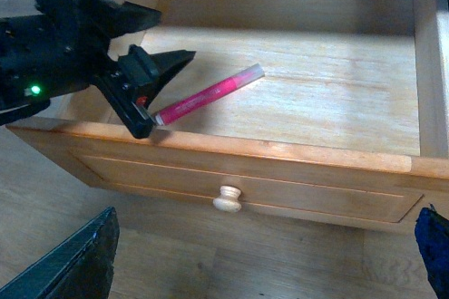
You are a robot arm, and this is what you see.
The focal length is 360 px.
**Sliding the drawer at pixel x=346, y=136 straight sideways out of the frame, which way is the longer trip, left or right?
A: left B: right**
A

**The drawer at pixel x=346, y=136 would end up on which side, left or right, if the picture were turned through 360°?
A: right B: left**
A

